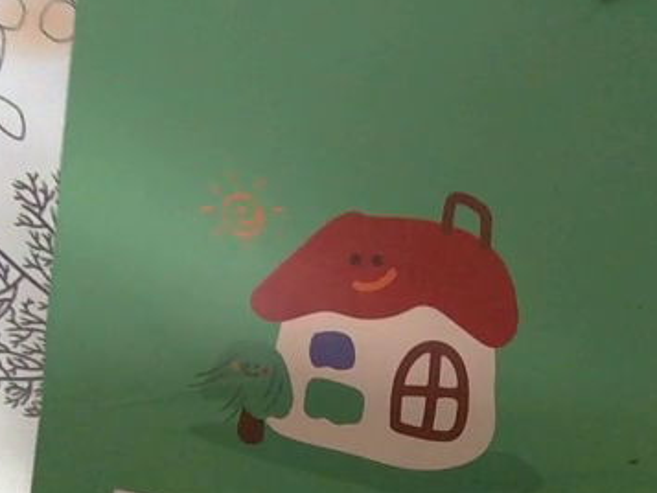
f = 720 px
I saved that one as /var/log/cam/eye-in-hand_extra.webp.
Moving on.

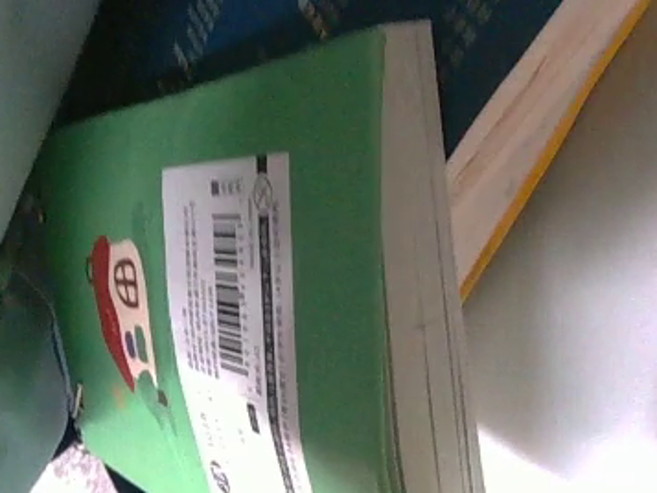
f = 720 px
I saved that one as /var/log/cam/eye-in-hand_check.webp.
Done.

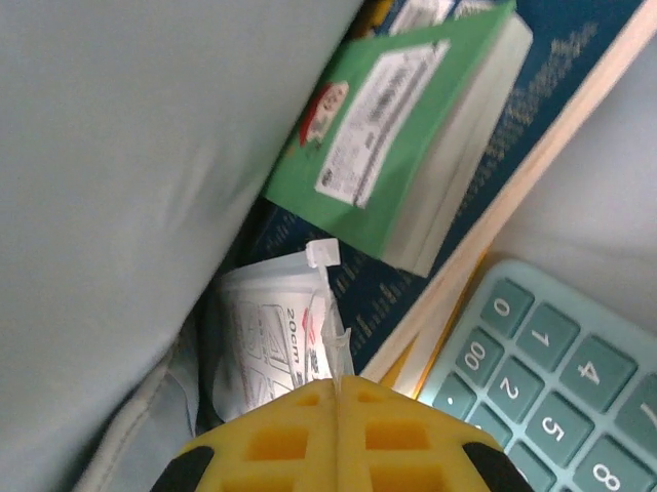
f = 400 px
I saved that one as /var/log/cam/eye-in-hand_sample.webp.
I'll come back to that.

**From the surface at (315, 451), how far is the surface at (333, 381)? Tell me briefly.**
Looks like 1 inch.

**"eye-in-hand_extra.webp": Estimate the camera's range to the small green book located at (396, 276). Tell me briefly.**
4 inches.

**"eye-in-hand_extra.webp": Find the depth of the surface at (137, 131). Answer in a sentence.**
It's roughly 4 inches from the lens.

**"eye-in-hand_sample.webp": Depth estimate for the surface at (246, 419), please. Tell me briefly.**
Approximately 3 inches.

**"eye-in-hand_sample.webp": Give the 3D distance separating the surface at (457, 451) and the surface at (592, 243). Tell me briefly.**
About 6 inches.

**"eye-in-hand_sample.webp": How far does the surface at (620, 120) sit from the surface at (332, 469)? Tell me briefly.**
Estimated: 8 inches.

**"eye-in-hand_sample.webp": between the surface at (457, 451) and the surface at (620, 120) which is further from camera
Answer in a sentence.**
That would be the surface at (620, 120).

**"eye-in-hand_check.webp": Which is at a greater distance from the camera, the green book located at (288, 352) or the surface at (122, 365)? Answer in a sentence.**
The surface at (122, 365) is the farther one.

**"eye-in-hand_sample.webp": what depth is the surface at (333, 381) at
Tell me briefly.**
Approximately 3 inches.

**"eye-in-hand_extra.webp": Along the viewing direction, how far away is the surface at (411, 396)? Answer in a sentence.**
That's 4 inches.

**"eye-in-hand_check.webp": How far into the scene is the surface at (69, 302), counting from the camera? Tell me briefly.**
7 inches from the camera.

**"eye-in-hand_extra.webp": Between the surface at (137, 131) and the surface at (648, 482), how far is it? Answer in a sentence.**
They're about 3 inches apart.

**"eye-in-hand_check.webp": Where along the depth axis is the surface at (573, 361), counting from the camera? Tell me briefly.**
5 inches.

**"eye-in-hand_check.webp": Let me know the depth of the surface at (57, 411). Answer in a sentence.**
It's 8 inches away.

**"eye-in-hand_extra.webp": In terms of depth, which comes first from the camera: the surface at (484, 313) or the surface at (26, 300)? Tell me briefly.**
Going with the surface at (484, 313).

